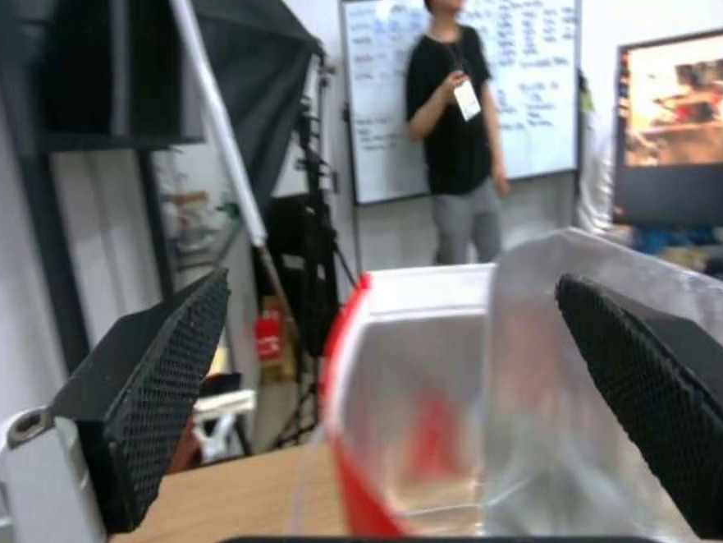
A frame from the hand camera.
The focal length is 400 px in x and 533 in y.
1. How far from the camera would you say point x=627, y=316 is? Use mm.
about 91 mm
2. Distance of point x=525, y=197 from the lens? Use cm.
about 277.9 cm
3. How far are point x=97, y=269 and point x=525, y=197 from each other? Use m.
about 2.609 m
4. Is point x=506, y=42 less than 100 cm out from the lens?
no
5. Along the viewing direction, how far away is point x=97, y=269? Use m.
about 0.859 m
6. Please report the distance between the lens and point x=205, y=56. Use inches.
about 39.0 in
